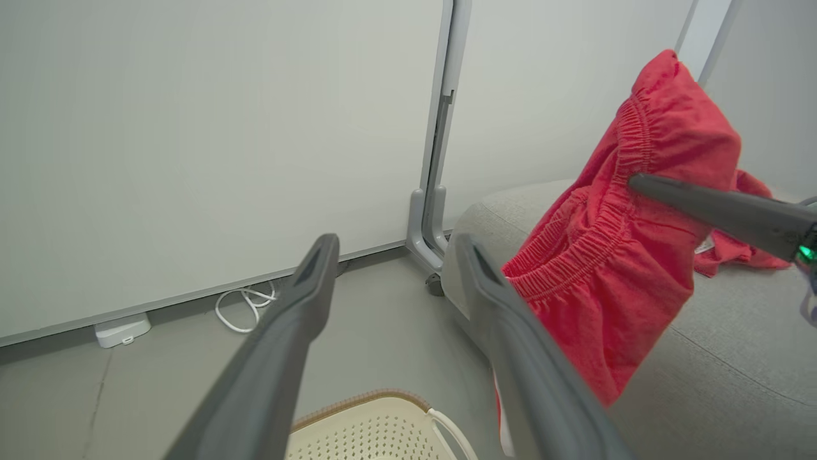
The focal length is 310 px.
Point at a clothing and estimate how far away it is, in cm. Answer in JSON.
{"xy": [600, 269], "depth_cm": 17.1}
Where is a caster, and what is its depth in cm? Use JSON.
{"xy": [432, 289], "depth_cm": 84.5}
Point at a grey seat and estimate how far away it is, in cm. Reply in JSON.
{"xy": [716, 401], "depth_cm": 29.1}
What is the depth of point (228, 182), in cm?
59.8
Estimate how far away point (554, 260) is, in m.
0.18
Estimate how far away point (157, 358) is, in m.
0.60
